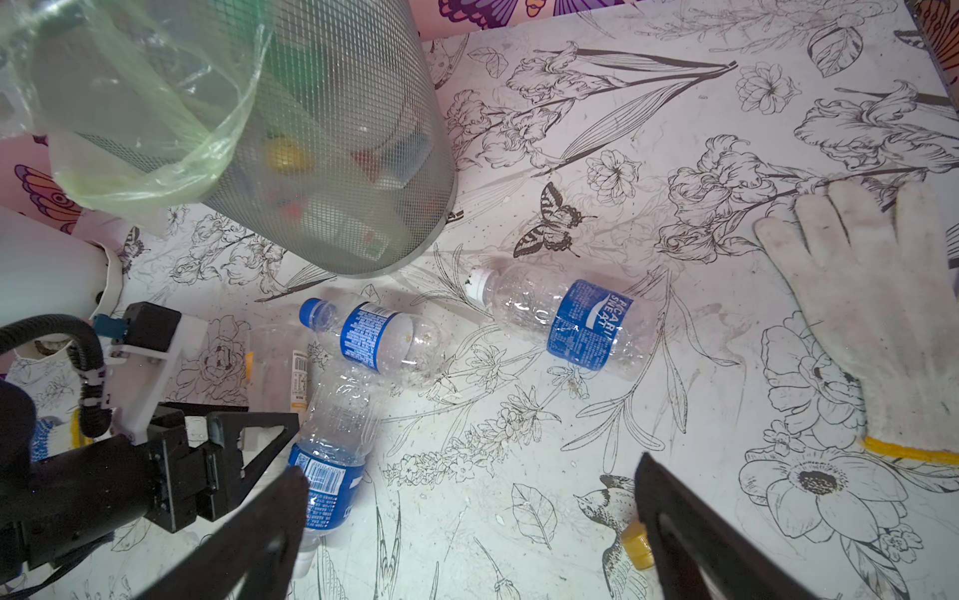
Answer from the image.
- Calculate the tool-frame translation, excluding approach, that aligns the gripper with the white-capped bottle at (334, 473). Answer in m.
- Left 0.114 m, down 0.160 m.
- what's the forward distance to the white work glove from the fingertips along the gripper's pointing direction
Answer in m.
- 0.191 m.
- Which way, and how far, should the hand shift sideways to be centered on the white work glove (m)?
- Right 0.322 m.
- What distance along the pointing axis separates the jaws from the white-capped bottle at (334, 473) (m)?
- 0.124 m.
